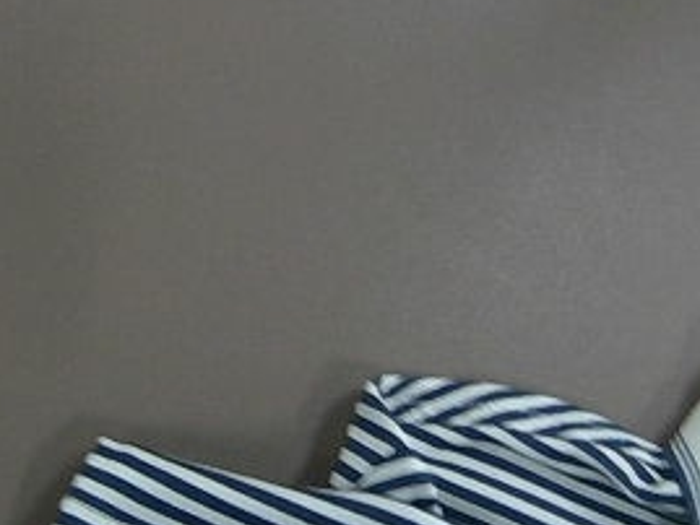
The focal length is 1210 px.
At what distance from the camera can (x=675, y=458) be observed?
34.3 cm

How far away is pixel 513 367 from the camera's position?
33.7 centimetres

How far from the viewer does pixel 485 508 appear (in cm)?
31.9

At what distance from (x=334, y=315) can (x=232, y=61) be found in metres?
0.076

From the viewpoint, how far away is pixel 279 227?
325 mm

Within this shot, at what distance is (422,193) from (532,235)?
3.4cm

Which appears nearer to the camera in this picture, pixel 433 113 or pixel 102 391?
pixel 102 391

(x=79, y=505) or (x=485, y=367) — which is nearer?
(x=79, y=505)

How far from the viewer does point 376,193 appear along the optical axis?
0.337m

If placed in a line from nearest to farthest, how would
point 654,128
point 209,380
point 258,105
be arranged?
point 209,380, point 258,105, point 654,128

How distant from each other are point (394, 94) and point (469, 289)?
60mm

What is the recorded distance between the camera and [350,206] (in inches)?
13.11

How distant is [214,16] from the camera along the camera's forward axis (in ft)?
1.094

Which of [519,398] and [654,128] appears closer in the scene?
[519,398]

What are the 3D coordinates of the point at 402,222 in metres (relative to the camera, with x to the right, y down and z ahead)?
(0.014, -0.011, 0.337)

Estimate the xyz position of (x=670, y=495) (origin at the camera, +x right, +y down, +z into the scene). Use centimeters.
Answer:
(8.6, 6.3, 33.8)

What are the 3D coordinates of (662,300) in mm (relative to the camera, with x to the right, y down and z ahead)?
(90, 11, 359)

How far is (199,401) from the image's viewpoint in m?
0.306

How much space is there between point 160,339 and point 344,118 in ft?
0.272

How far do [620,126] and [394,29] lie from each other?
0.075 m

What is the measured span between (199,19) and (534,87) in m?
0.103

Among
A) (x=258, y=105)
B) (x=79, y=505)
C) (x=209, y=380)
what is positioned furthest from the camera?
(x=258, y=105)

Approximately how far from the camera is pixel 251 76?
1.092 feet
